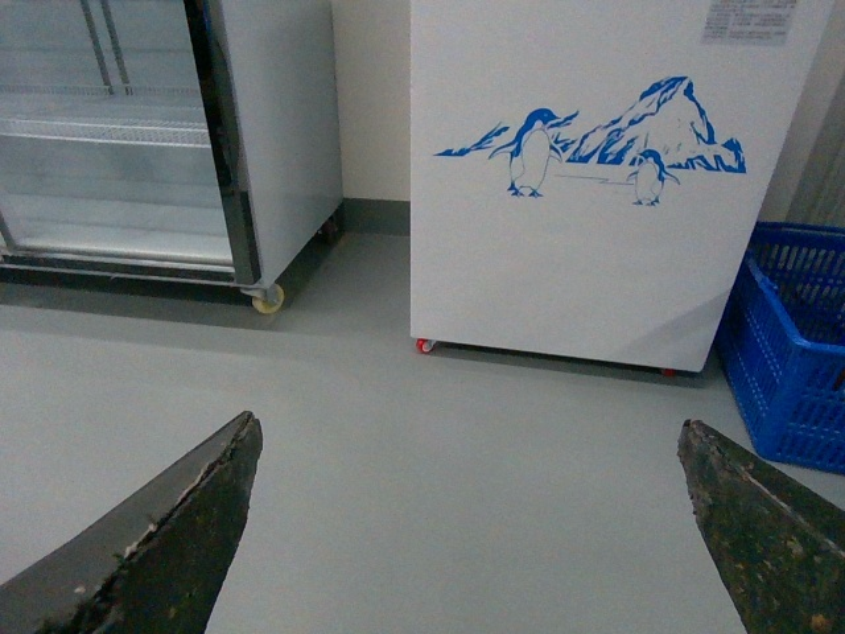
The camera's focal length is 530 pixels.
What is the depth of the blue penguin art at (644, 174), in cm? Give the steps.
Real span ≈ 5.9 cm
Endpoints: (635, 162), (659, 195)
Apparent span = √((659 - 635)² + (195 - 162)²) = 41 px
Depth = focal length × real span / apparent span = 530 × 5.9 / 41 = 76.3 cm
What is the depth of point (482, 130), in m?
0.73
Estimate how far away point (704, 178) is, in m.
0.71
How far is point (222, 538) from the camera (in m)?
0.09
